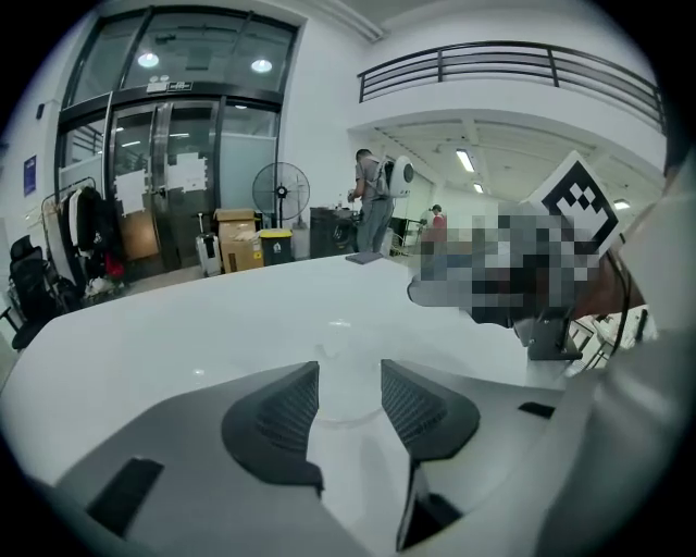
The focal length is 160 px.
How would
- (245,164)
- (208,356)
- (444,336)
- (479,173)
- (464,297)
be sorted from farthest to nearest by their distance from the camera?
(479,173), (245,164), (444,336), (208,356), (464,297)

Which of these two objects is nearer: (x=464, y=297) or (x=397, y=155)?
(x=464, y=297)

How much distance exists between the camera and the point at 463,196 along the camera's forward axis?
4.237 metres

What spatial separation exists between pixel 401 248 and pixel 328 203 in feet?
6.890

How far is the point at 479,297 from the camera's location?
0.399 feet

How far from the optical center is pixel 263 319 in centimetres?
26.3

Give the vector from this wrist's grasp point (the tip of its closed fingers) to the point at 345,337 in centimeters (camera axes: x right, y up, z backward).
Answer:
(-1.1, -3.5, -14.2)

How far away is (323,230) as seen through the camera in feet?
7.643

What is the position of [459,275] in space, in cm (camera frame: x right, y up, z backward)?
(9.8, 0.5, -12.7)

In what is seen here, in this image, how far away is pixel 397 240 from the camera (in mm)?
3614

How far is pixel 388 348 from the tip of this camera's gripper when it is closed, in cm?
14.7

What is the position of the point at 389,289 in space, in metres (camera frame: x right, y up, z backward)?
(0.108, -0.021, -0.406)

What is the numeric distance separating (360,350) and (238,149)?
3.028 meters

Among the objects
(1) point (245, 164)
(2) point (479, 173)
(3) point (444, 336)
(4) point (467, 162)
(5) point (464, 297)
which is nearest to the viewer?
(5) point (464, 297)

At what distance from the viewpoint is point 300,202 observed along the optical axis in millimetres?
2438

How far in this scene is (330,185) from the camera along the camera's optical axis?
104.64 inches

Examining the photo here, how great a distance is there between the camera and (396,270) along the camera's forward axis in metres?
0.525

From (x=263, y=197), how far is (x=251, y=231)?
87.8 centimetres

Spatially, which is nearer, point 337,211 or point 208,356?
point 208,356

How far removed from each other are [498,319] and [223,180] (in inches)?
118.51

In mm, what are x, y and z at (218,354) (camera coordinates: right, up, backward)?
(-181, -102, -185)

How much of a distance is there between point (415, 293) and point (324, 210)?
2311 millimetres

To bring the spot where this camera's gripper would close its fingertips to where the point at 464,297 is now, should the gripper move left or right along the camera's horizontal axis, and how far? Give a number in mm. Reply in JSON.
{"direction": "right", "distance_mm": 97}

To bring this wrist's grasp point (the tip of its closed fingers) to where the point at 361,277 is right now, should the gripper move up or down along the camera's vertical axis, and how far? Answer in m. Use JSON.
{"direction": "up", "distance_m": 0.064}

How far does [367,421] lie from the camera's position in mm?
140

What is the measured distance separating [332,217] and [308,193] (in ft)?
2.319

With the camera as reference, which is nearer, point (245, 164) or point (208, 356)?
point (208, 356)
